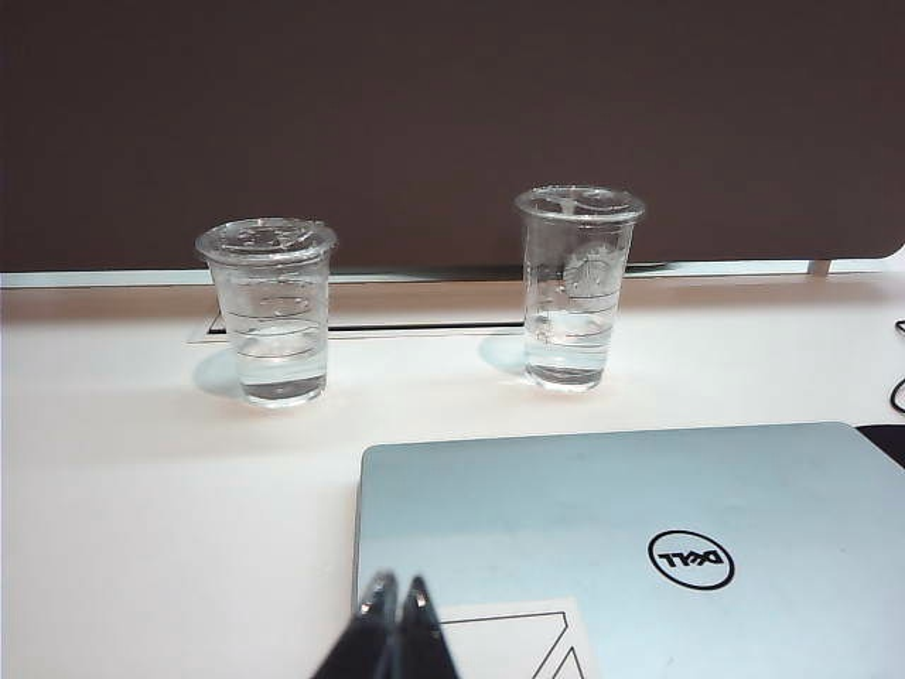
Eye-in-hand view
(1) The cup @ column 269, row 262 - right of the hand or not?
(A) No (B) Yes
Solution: A
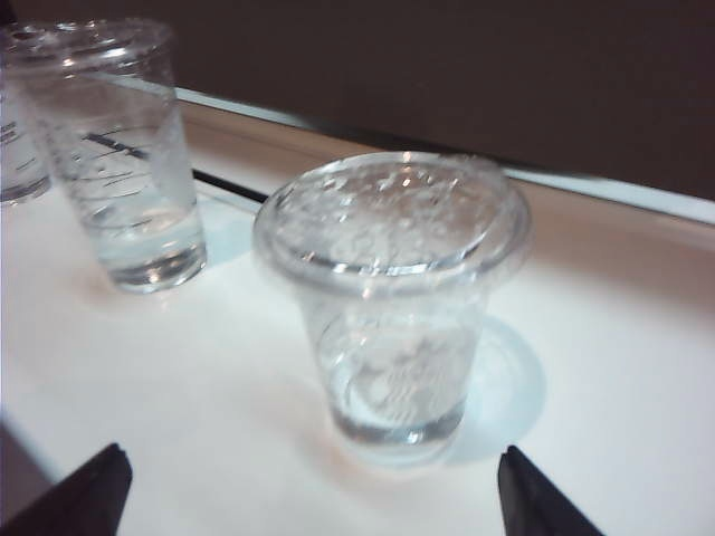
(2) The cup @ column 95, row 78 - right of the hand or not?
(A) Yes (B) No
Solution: B
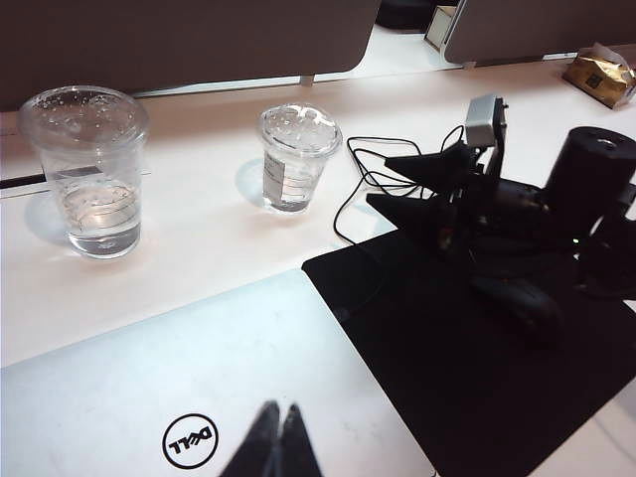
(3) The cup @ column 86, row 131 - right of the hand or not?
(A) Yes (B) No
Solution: B
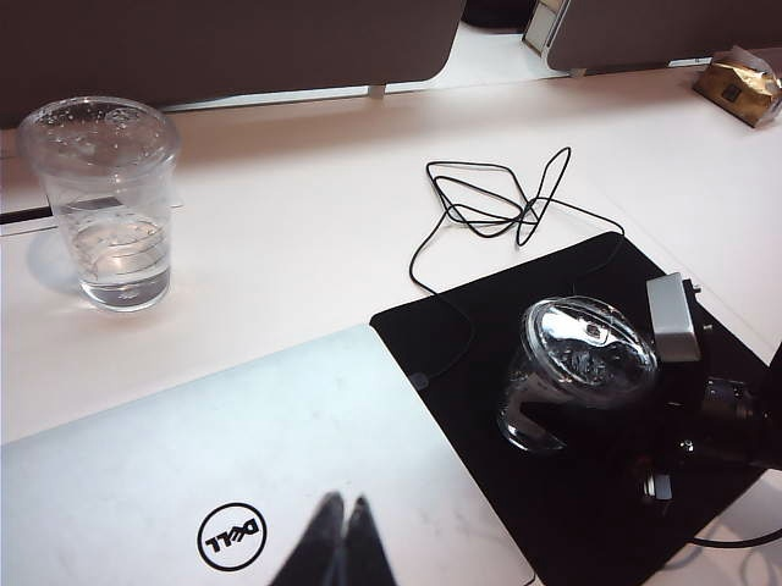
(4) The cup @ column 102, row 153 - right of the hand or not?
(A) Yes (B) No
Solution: B
